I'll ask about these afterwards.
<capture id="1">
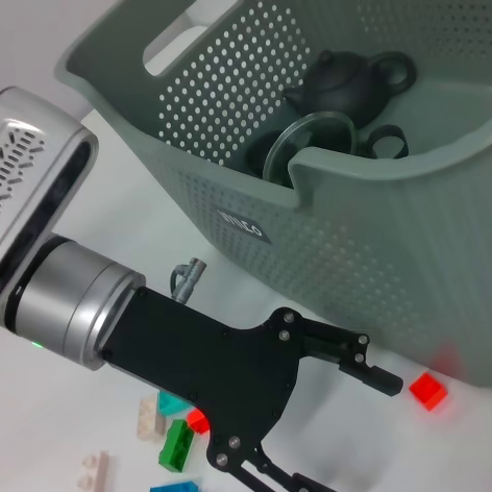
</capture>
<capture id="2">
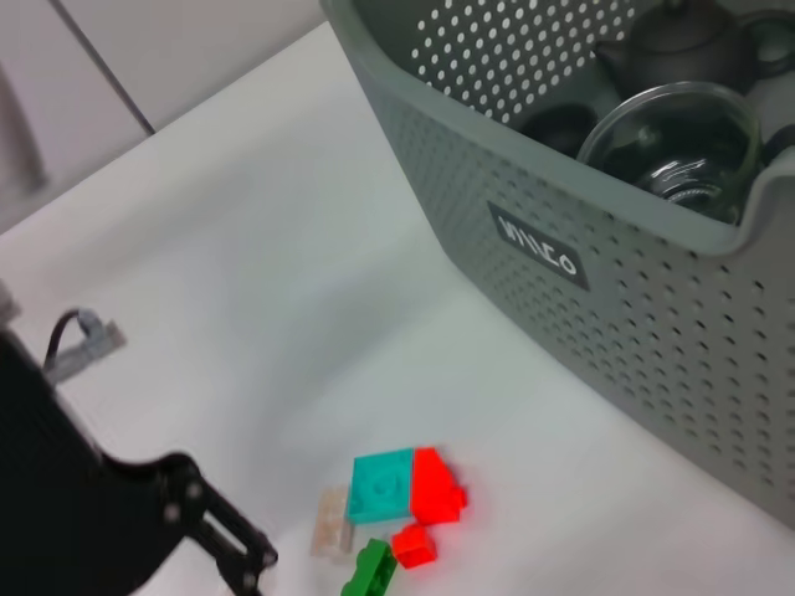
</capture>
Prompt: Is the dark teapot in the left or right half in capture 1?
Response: right

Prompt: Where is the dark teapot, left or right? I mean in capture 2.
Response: right

